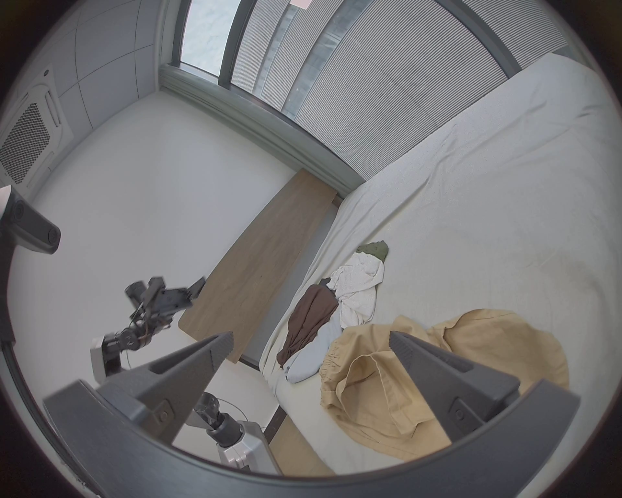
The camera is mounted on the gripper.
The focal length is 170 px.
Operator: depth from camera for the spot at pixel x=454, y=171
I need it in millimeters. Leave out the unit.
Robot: 419
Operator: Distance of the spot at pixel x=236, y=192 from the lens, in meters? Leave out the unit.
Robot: 1.150
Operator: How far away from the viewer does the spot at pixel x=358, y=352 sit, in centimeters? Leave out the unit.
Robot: 30.6
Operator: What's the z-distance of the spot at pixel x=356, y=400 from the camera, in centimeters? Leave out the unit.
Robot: 27.1
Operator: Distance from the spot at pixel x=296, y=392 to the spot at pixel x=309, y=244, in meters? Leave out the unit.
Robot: 0.936
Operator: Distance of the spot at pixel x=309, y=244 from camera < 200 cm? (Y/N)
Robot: Y
